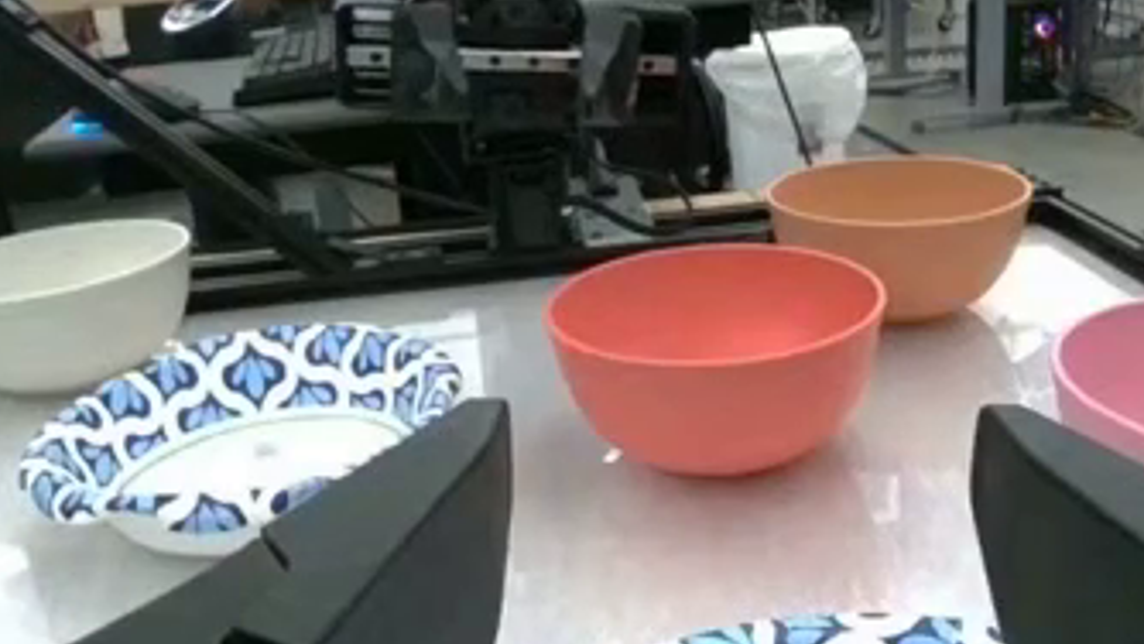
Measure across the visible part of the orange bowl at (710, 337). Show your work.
True size ≈ 13.3 cm
Opposite edges: (560, 359), (871, 359)
Size in pixels = 871 − 560 = 311 px
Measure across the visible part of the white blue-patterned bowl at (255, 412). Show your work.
True size ≈ 16.3 cm
Opposite edges: (75, 523), (392, 333)
Size in pixels = √((392 − 75)² + (523 − 333)²) = 370 px
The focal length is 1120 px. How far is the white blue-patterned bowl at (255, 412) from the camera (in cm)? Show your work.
Depth = focal length × true size ÷ size in pixels = 1120 × 16.3 ÷ 370 = 49.3 cm
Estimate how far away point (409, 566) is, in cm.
7.5
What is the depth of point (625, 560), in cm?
46.3
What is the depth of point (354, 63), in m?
0.580
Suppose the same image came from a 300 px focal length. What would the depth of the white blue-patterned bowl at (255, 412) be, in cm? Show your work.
Depth = focal length × true size ÷ size in pixels = 300 × 16.3 ÷ 370 = 13.2 cm
